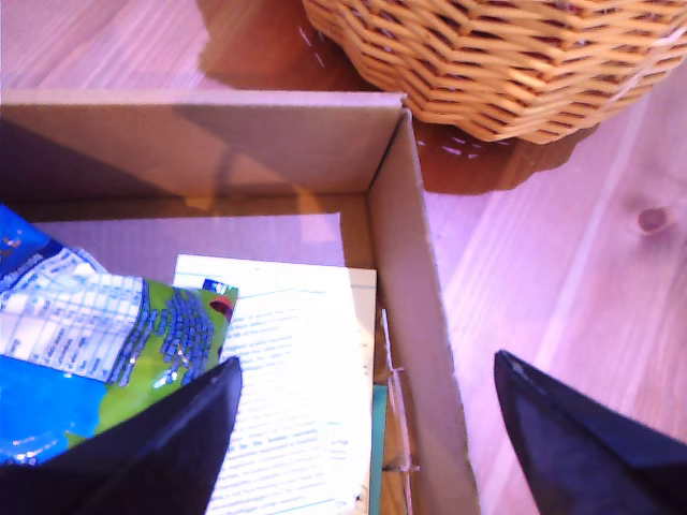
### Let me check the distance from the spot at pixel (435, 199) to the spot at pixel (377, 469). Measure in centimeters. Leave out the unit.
11.0

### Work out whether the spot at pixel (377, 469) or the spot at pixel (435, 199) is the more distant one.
spot at pixel (435, 199)

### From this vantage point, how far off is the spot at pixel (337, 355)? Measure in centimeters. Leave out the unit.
18.4

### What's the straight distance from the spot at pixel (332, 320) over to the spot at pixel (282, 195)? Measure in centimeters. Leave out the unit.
5.5

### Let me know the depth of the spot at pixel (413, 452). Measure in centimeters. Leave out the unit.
17.9

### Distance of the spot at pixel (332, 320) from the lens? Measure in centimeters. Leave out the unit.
18.7

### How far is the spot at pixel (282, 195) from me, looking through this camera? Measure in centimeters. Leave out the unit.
19.9

